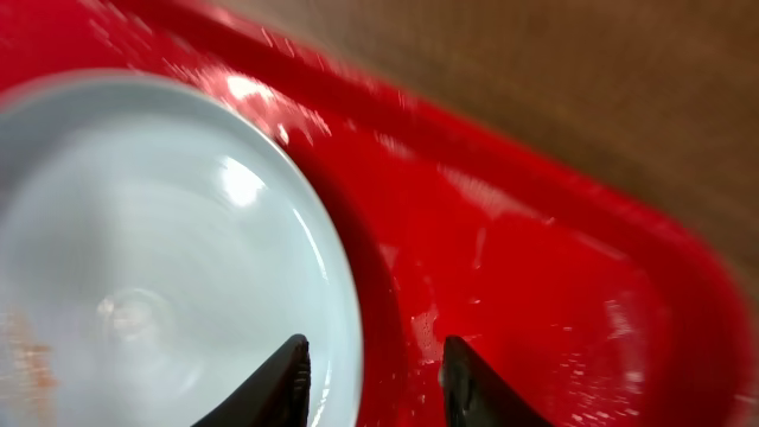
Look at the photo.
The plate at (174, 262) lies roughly 89 millimetres from the fingertips.
